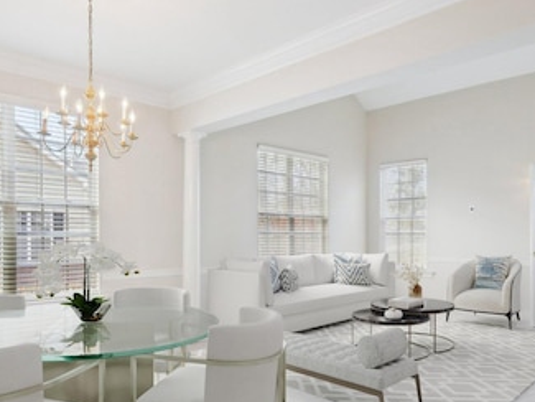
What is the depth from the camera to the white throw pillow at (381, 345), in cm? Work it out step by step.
Opposite edges: (357, 356), (407, 340)
True size across the view ≈ 33.1 cm
Size in pixels = √((407 - 357)² + (356 - 340)²) = 52 px
Focal length ≈ 470 px
Distance from the camera = focal length · true size / size in pixels = 470 · 33.1 / 52 = 299.2 cm
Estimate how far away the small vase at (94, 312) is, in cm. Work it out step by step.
Opposite edges: (73, 311), (111, 305)
True size across the view ≈ 21.2 cm
Size in pixels = √((111 - 73)² + (311 - 305)²) = 38 px
Distance from the camera = focal length · true size / size in pixels = 470 · 21.2 / 38 = 262.2 cm
